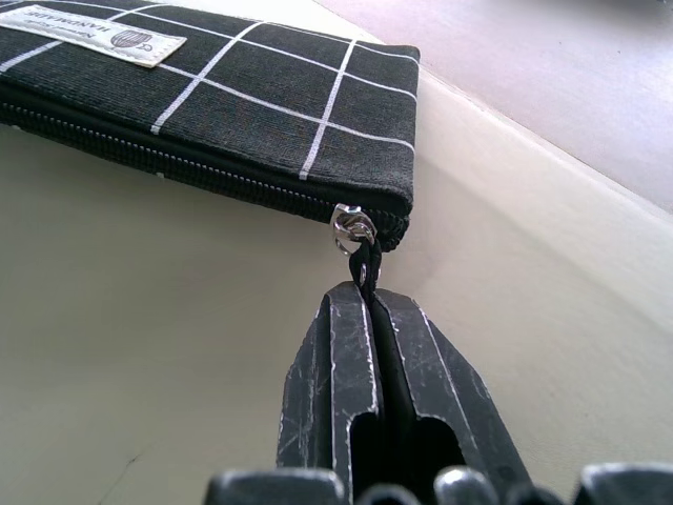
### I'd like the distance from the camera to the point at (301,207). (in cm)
10.7 centimetres

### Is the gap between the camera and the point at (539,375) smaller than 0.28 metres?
Yes

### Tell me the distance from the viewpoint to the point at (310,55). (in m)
0.155 metres

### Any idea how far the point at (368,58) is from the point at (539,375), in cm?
12.8 centimetres

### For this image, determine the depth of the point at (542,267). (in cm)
13.9 centimetres

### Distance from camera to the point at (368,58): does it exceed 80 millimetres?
Yes

